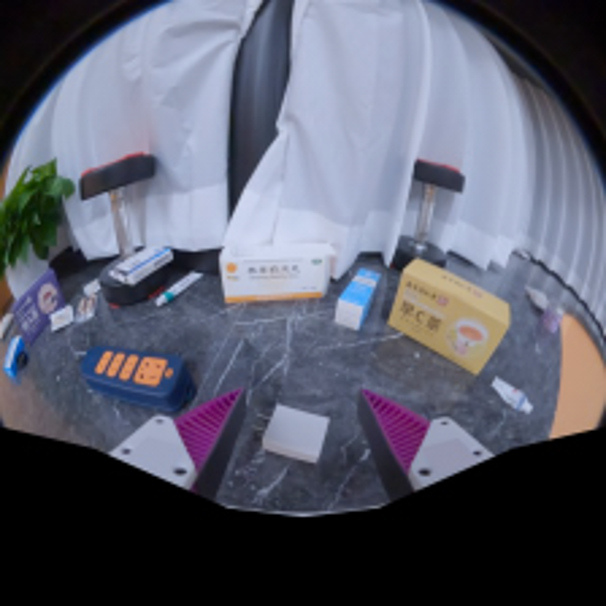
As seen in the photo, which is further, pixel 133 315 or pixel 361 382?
pixel 133 315

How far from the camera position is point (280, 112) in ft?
0.961

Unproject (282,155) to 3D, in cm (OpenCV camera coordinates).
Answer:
(-3.3, -23.5, 32.7)

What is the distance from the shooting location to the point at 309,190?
0.358m

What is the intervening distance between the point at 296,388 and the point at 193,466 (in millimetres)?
199

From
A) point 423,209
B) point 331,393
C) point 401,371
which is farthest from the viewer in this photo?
point 423,209

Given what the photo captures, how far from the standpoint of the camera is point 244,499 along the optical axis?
0.479 ft

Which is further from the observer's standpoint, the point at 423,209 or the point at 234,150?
the point at 423,209

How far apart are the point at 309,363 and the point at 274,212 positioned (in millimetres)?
251

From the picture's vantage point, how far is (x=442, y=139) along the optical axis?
0.401m

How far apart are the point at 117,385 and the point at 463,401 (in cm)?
42.1

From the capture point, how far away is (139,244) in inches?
16.18

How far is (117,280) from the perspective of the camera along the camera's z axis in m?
0.335

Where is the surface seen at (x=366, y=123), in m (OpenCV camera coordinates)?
(0.096, -0.271, 0.271)

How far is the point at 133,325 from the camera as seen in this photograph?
316 mm

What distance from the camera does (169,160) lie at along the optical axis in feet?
0.987

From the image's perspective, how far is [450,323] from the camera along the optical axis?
276 millimetres

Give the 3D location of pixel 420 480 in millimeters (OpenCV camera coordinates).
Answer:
(41, 63, 57)

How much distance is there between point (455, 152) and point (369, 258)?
0.380 meters

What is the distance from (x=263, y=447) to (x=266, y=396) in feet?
0.211

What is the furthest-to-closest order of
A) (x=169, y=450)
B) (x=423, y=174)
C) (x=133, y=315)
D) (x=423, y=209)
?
1. (x=423, y=209)
2. (x=423, y=174)
3. (x=133, y=315)
4. (x=169, y=450)

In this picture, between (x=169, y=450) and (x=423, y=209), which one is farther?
(x=423, y=209)

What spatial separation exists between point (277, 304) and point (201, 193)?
228mm
